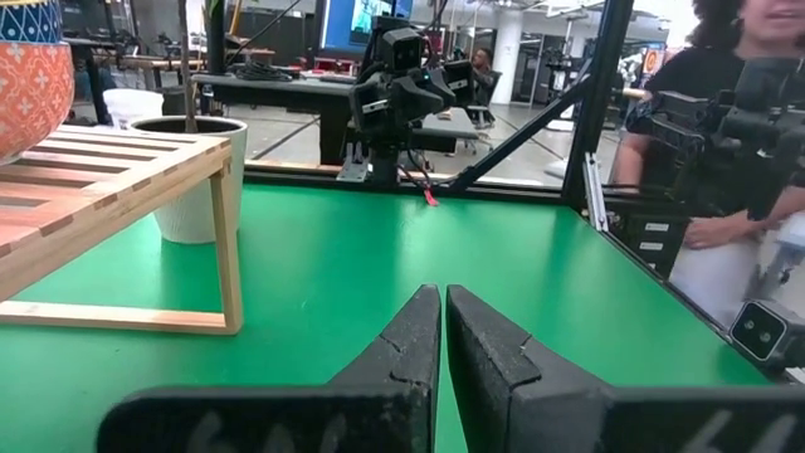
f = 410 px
Counting only the direction the gripper points, the red-orange bowl seen at (38, 87) is ahead of the jaw tips by 9.8 cm.
Aligning the claw with the red-orange bowl seen at (38, 87) in the gripper frame takes 17.8 cm left and 5.4 cm up.
